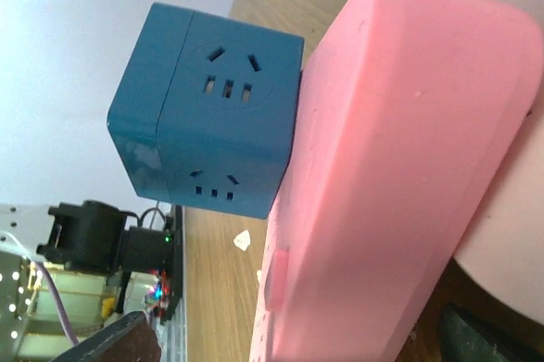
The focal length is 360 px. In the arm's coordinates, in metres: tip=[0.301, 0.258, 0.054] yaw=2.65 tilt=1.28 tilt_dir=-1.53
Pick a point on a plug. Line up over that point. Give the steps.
Plug: pixel (211, 112)
Going straight down, the gripper lands at: (298, 330)
Gap right in the image ≈ -0.004 m
Gap up in the image ≈ 0.066 m
Image right, in the arm's axes = (cos(yaw), sin(yaw)) = (cos(2.65), sin(2.65)) = (-0.882, 0.472)
Image up, in the arm's axes = (-sin(yaw), cos(yaw)) = (-0.472, -0.882)
Move = gap right × image right + gap up × image up = -0.004 × (-0.882, 0.472) + 0.066 × (-0.472, -0.882) = (-0.028, -0.060) m
Target = tip + move = (0.301, 0.258) + (-0.028, -0.060) = (0.273, 0.198) m
Length of the move = √((-0.028)² + (-0.060)²) = 0.066 m
Lined up before moving (within 0.02 m)? 0.066 ≥ 0.02, so no
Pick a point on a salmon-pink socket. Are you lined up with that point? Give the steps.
Salmon-pink socket: pixel (397, 214)
Going straight down, the gripper lands at: (298, 330)
Gap right in the image ≈ 0.044 m
Gap up in the image ≈ 0.012 m
Image right, in the arm's axes = (cos(yaw), sin(yaw)) = (cos(2.65), sin(2.65)) = (-0.882, 0.472)
Image up, in the arm's axes = (-sin(yaw), cos(yaw)) = (-0.472, -0.882)
Move = gap right × image right + gap up × image up = 0.044 × (-0.882, 0.472) + 0.012 × (-0.472, -0.882) = (-0.044, 0.010) m
Target = tip + move = (0.301, 0.258) + (-0.044, 0.010) = (0.257, 0.268) m
Length of the move = √((-0.044)² + 0.010²) = 0.045 m
Lined up (within 0.02 m)? 0.045 ≥ 0.02, so no
